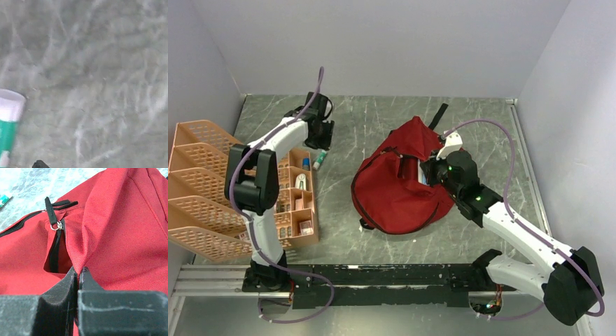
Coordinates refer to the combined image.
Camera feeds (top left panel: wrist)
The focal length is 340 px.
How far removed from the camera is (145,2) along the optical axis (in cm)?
18.7

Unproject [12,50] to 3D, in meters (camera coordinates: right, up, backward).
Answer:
(-0.039, 0.019, -0.184)

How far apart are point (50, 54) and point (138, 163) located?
8.4 centimetres

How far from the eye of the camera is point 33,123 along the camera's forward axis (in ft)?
0.641

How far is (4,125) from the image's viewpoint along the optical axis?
0.175 metres

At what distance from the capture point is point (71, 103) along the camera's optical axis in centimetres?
19.5

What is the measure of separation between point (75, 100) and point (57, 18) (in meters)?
0.046

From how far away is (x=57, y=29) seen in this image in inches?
7.26

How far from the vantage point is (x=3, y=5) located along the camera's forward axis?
6.99 inches

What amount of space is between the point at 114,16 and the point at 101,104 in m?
0.048

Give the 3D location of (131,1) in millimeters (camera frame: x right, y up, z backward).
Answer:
(22, 41, -186)

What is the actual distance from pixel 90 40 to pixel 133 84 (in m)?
0.034

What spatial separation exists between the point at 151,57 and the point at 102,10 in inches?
1.45

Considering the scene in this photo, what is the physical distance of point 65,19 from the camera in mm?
184

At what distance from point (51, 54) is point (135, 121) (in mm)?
61

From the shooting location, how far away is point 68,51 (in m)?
0.188

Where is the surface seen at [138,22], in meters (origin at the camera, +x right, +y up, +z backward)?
(0.027, 0.031, -0.189)

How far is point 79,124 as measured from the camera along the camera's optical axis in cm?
19.9
